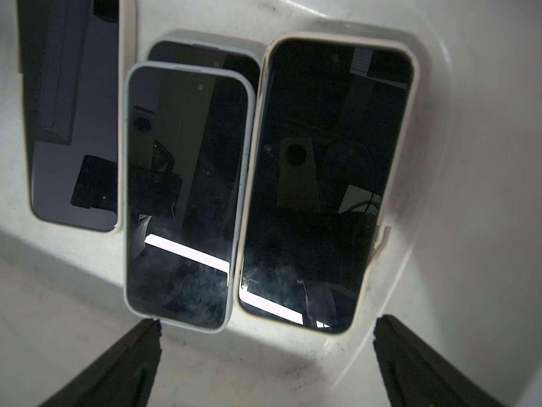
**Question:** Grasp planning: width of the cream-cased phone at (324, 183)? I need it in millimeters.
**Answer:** 78 mm

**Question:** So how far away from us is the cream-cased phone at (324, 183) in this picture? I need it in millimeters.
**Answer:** 129 mm

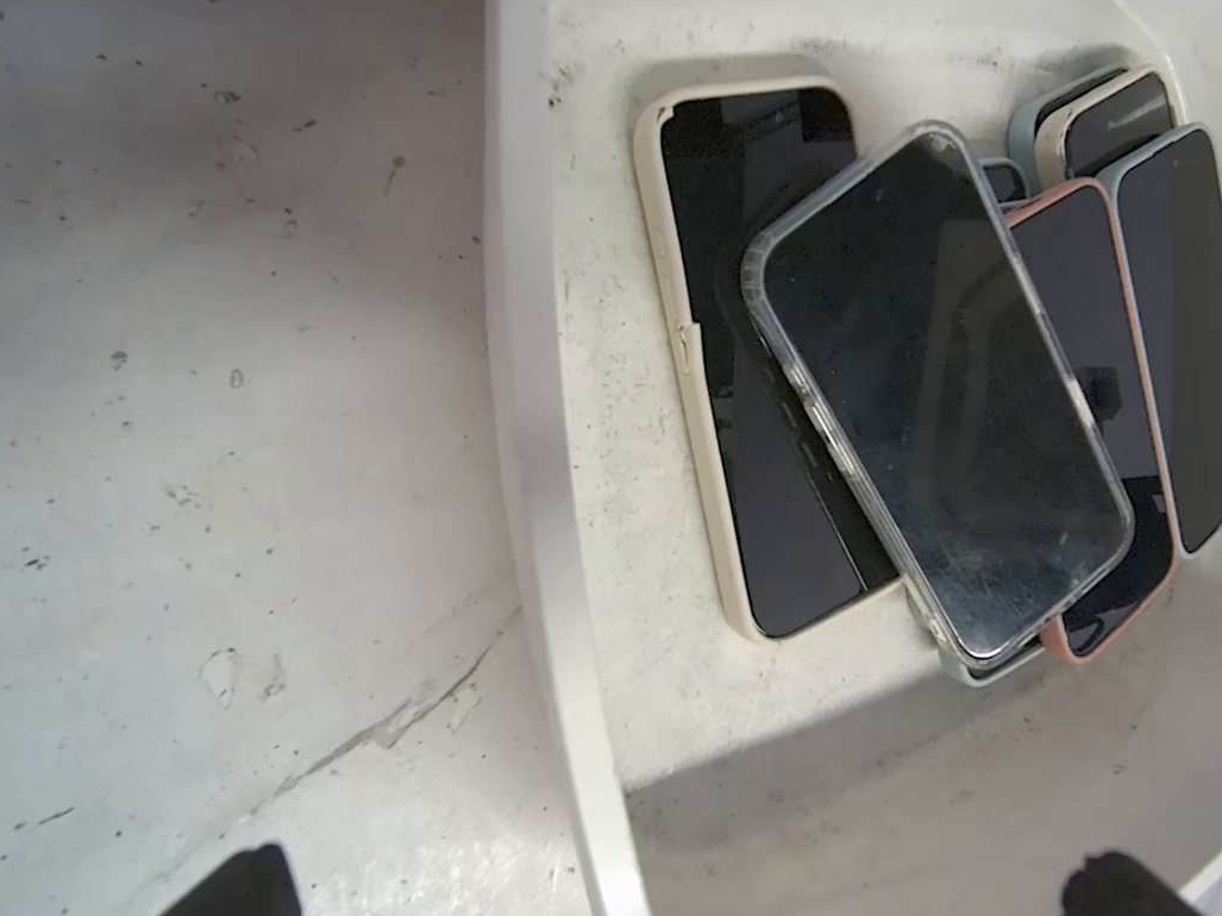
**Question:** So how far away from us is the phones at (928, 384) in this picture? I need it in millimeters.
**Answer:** 243 mm

